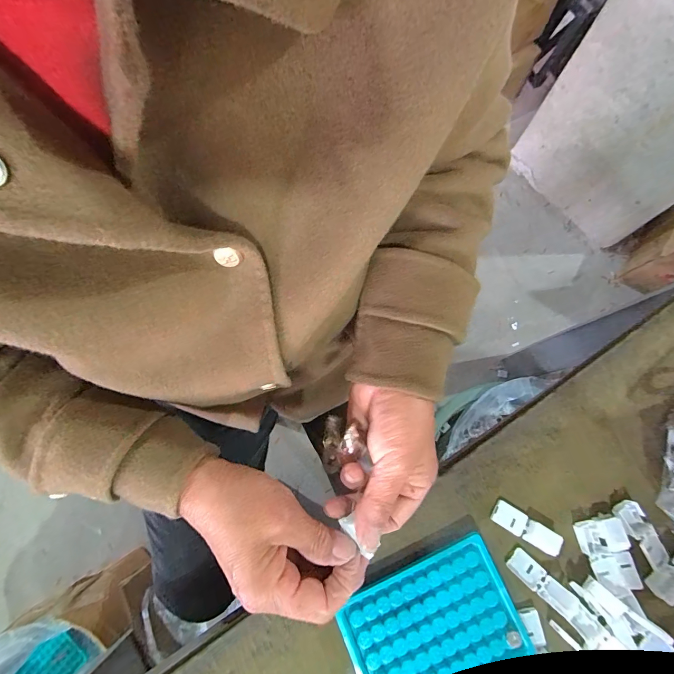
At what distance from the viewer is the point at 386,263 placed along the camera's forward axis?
0.263 meters

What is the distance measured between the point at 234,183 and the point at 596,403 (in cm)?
35.9

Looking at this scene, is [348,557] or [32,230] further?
[348,557]

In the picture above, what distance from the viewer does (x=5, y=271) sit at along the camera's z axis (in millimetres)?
149

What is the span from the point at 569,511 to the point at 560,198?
1.082 metres

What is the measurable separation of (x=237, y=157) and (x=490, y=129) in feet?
0.597

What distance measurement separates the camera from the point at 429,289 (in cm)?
25.3

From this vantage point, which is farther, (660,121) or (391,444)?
(660,121)

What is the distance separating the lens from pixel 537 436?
0.319m

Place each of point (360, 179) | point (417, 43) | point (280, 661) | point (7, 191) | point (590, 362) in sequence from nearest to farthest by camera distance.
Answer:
point (7, 191) < point (417, 43) < point (360, 179) < point (280, 661) < point (590, 362)

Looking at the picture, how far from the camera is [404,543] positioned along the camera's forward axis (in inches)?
11.88

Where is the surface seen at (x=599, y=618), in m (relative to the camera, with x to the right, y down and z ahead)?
(0.203, 0.217, 0.274)

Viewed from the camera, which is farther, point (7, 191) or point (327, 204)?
point (327, 204)

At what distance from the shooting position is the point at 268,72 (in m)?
0.145

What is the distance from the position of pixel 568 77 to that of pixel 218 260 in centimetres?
112.7

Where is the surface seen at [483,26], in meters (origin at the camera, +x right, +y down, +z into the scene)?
(0.058, -0.122, 0.140)

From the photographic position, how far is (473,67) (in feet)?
0.487

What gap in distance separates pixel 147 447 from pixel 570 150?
1.231m

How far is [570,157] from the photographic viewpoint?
0.999 meters

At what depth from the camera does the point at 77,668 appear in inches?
27.04

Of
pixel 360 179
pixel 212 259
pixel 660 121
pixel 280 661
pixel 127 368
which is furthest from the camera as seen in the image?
pixel 660 121

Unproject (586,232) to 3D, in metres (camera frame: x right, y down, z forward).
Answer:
(0.757, -0.316, 1.078)

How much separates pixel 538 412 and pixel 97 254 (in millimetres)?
356
